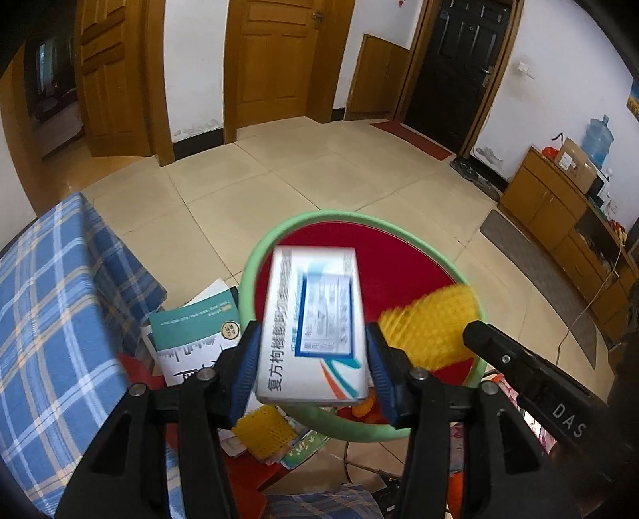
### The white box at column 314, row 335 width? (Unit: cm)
4.6 cm

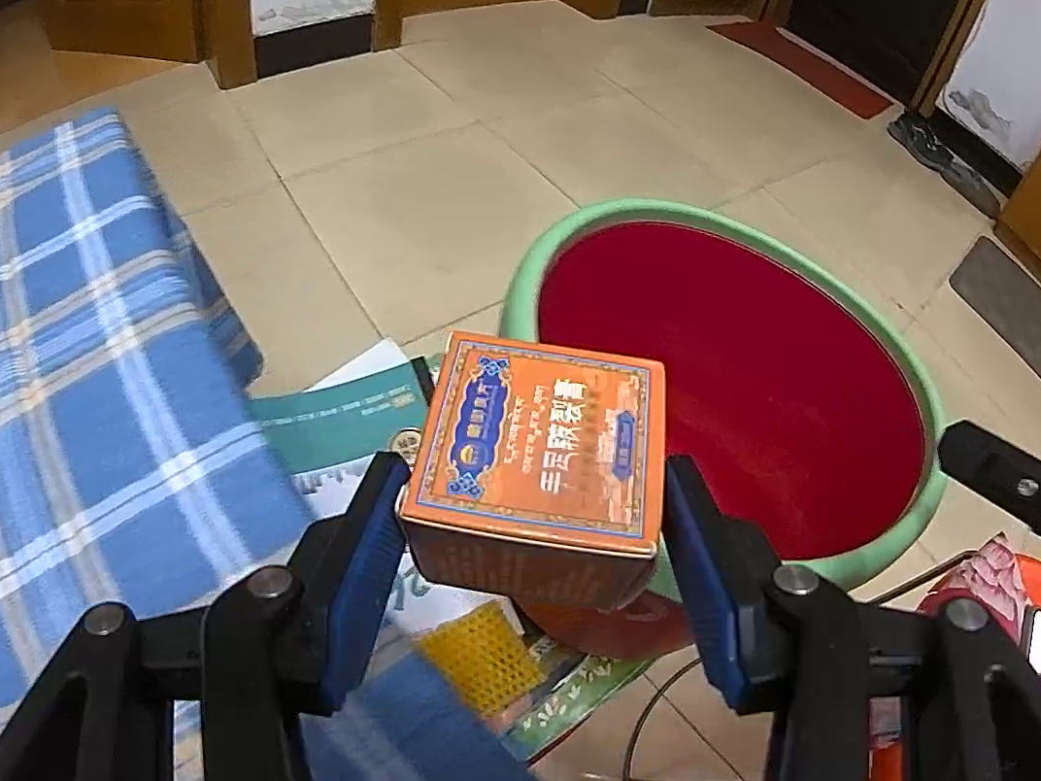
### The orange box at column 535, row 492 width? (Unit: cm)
4.5 cm

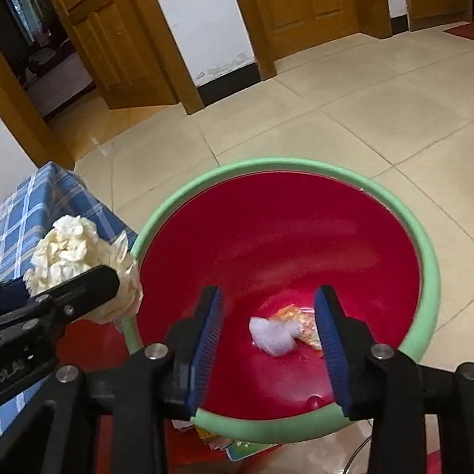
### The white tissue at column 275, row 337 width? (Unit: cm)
5.8 cm

